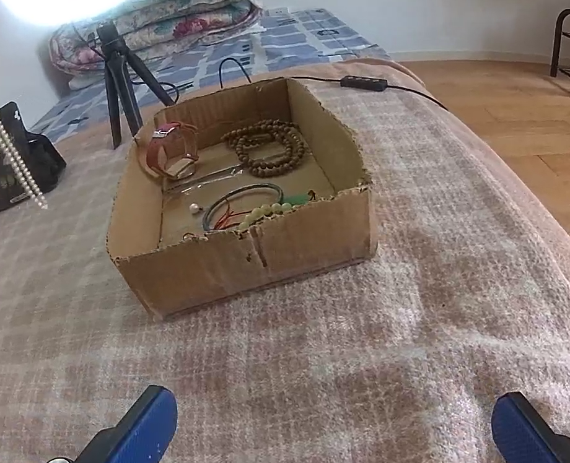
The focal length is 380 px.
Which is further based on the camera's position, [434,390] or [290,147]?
[290,147]

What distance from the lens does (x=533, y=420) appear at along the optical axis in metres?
0.072

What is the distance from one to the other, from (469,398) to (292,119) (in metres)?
0.357

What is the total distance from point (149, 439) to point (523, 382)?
0.587 feet

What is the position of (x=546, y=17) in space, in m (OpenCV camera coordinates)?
(1.304, -1.199, 1.428)

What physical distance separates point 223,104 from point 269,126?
0.064 meters

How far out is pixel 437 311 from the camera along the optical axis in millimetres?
219

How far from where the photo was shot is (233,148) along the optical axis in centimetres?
40.8

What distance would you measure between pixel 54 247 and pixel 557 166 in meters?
1.139

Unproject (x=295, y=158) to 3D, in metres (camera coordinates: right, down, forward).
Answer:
(0.009, -0.070, 0.360)

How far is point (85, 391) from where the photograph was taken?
21.7 cm

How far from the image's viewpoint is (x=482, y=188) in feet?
0.956

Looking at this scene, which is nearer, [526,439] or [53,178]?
[526,439]

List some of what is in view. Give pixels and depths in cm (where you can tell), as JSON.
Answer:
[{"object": "pink checked blanket", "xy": [329, 374], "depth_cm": 19.1}, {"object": "pearls", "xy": [1, 138]}, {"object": "box", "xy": [240, 256], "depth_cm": 21.8}]

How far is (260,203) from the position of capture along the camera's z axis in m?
0.324

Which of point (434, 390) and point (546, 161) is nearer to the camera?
point (434, 390)

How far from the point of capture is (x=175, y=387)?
0.210 m

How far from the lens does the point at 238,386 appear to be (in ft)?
0.653
